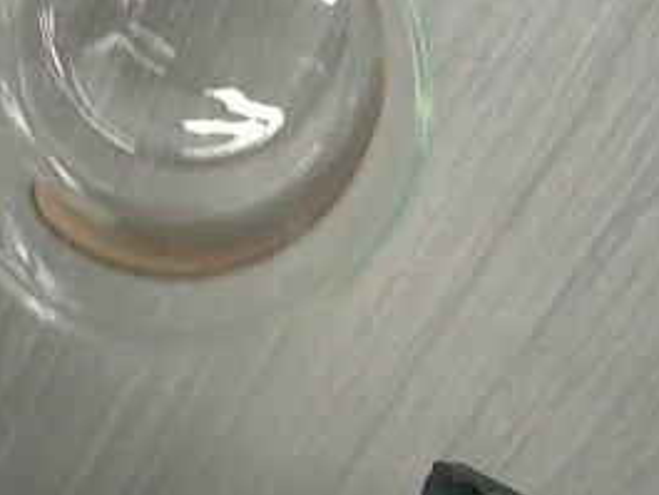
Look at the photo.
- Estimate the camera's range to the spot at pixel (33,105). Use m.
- roughly 0.263 metres
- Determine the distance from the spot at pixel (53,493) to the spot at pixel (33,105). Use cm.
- roughly 12.5 centimetres
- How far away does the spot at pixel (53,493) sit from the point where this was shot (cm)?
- roughly 30.2 centimetres
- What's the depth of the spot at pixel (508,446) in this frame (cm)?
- roughly 31.0 centimetres
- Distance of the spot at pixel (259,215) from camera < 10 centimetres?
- no
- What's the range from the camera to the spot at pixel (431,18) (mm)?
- roughly 266 millimetres
